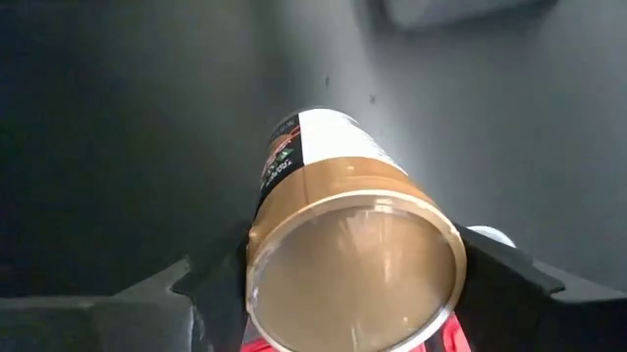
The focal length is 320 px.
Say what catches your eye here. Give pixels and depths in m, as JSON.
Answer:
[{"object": "tan-topped jar", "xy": [349, 248], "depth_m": 0.075}]

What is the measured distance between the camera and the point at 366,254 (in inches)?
3.01

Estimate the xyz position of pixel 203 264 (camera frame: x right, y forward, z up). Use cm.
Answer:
(-2.5, 7.2, -2.0)

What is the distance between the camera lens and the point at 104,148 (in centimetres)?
27.6

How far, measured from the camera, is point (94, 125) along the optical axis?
27.9cm

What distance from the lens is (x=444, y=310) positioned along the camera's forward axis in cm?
8.6

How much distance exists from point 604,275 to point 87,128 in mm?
446

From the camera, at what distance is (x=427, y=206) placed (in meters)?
0.074

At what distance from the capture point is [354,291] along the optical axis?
0.262 feet

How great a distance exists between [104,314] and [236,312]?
5.2 centimetres

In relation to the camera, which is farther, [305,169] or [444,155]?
[444,155]

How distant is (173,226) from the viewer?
0.872 ft

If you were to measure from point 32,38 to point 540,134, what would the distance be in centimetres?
45.1

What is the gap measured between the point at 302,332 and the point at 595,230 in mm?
286

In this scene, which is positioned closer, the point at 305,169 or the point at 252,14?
the point at 305,169

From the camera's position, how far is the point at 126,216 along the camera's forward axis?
269 mm

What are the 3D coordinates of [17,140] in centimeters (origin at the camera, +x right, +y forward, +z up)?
(-25.8, 28.0, 3.1)
